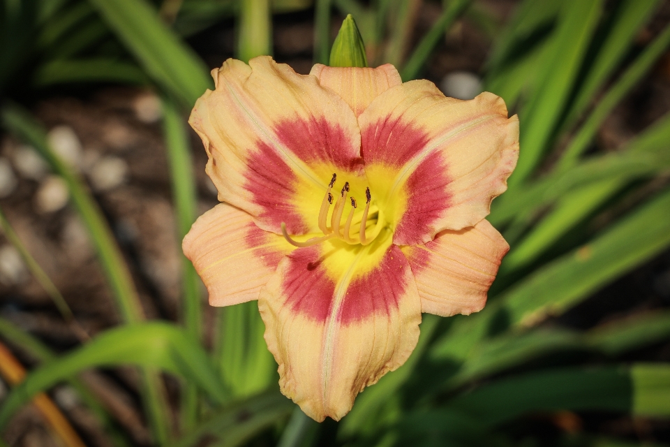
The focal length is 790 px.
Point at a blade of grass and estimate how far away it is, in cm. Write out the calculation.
Location: (185, 224)
Edges: (171, 101), (193, 422)
Span in the image = √((193 − 171)² + (422 − 101)²) = 322 px
True span ≈ 16.6 cm
Depth = focal length × true span ÷ span in the image = 790 × 16.6 ÷ 322 = 40.7 cm
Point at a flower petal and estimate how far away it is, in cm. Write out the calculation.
Location: (339, 323)
Edges: (296, 402), (389, 235)
Span in the image = √((389 − 296)² + (402 − 235)²) = 191 px
True span ≈ 6.2 cm
Depth = focal length × true span ÷ span in the image = 790 × 6.2 ÷ 191 = 25.6 cm
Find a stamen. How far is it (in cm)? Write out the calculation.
Location: (326, 207)
Edges: (323, 233), (333, 173)
Span in the image = √((333 − 323)² + (233 − 173)²) = 61 px
True span ≈ 2.1 cm
Depth = focal length × true span ÷ span in the image = 790 × 2.1 ÷ 61 = 27.2 cm
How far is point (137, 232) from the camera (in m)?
0.54
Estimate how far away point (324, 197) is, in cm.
28.1
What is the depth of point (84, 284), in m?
0.51
